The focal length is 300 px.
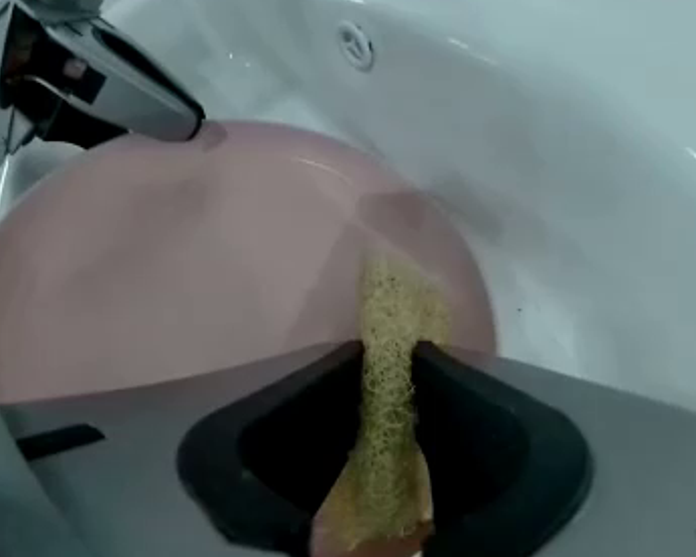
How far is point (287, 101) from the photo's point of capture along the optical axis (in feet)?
0.835

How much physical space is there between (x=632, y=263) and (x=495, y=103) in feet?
0.265

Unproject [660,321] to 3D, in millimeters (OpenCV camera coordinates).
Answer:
(121, 26, 88)

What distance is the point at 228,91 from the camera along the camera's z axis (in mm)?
282

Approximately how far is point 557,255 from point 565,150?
4.9 centimetres

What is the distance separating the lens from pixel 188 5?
0.744 ft

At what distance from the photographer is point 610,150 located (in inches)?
2.72

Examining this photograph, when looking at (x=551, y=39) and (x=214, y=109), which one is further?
(x=214, y=109)

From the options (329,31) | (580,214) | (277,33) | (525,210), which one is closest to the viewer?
(580,214)

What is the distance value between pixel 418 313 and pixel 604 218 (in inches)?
3.05

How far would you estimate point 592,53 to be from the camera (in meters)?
0.065

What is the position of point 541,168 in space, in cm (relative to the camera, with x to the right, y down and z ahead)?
(7.3, -3.9, 9.5)

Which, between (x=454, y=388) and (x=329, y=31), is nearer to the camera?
(x=454, y=388)

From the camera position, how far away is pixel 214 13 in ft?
0.791

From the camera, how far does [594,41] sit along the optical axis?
64mm

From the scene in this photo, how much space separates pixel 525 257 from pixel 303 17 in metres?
0.211

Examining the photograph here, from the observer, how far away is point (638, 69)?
0.057 meters

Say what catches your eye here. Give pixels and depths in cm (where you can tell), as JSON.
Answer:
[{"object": "sponge", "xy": [398, 305], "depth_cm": 11.6}, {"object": "plate", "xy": [144, 267]}]
